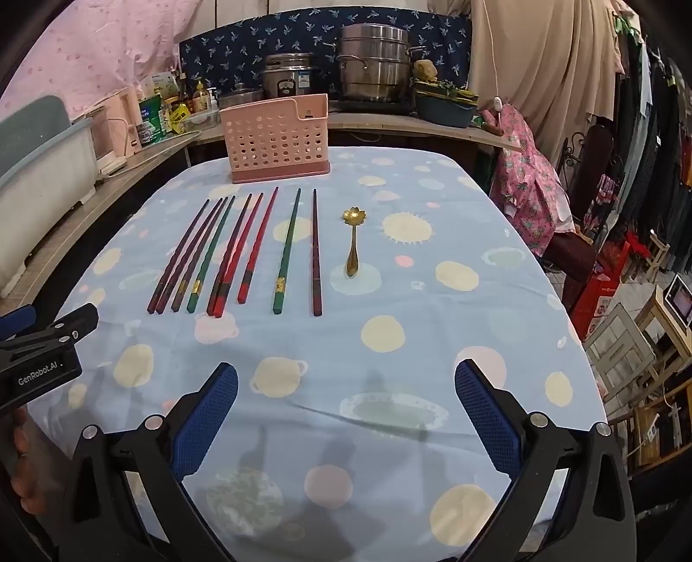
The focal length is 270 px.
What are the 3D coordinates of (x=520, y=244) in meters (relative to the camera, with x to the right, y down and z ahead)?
(0.232, -0.061, 0.302)

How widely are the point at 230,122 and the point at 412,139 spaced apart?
25.09 inches

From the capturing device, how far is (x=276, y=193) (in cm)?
38.8

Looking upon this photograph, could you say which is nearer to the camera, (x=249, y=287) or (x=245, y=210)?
(x=249, y=287)

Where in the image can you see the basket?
(276, 138)

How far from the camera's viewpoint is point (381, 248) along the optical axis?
291 mm

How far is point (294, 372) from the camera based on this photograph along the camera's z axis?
0.628 ft

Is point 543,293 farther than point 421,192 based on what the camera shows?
No

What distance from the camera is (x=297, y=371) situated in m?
0.191

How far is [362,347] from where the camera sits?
8.11 inches

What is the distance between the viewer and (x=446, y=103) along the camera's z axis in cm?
67.5

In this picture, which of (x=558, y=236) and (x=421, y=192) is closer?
(x=421, y=192)

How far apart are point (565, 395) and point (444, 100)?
879 mm

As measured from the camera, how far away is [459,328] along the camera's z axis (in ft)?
0.706

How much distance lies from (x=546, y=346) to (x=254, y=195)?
441 millimetres

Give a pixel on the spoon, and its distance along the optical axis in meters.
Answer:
[354, 241], 0.300 meters

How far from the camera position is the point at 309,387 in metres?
0.183

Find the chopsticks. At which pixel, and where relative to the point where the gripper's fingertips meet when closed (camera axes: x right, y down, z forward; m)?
(236, 252), offset (-0.127, -0.079, 0.155)

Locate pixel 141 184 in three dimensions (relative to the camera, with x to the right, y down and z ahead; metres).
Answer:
(-0.555, -0.286, 0.520)

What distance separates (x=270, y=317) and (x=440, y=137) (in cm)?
86.7
